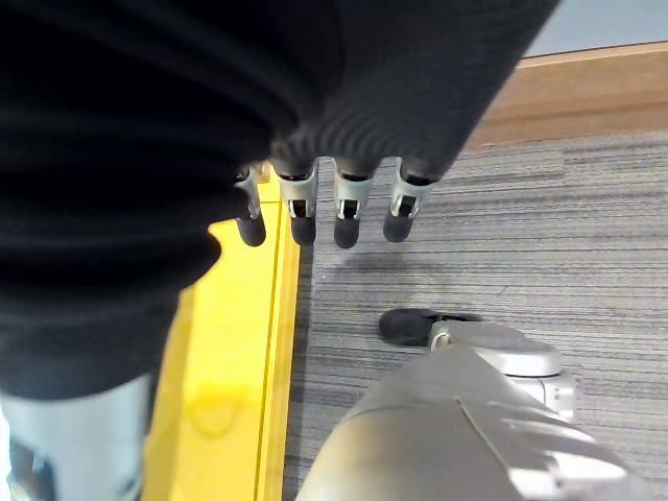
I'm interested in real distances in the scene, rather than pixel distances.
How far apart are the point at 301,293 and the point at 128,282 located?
587 mm

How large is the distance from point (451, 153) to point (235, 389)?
15.45 inches

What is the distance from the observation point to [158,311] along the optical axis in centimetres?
7.4

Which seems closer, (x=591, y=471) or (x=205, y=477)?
(x=591, y=471)

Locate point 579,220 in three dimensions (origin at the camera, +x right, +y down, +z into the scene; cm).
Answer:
(43.2, -7.7, 54.9)

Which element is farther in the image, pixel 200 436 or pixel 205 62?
pixel 200 436

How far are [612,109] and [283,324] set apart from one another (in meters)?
0.581

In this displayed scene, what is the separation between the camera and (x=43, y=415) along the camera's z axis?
0.084 meters

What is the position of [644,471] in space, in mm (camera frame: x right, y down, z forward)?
(496, 313, 491)

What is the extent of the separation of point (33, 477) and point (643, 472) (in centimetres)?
74.6

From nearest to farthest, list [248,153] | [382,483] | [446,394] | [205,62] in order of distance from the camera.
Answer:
1. [205,62]
2. [248,153]
3. [382,483]
4. [446,394]

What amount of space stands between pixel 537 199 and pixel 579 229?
0.080 metres

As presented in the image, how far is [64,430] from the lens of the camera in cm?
9.1

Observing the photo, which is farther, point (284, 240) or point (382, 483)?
point (284, 240)

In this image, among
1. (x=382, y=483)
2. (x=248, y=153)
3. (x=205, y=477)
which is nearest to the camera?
(x=248, y=153)

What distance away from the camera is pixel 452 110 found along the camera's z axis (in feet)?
0.264

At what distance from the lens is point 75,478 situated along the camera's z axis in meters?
0.104

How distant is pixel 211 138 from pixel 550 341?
63.4cm

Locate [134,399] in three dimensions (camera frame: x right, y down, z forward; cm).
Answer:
(-5.6, 4.0, 9.8)

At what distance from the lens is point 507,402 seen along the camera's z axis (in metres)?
0.179

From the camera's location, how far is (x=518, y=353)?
0.302 m

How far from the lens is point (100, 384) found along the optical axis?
0.252 feet

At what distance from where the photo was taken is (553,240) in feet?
1.809
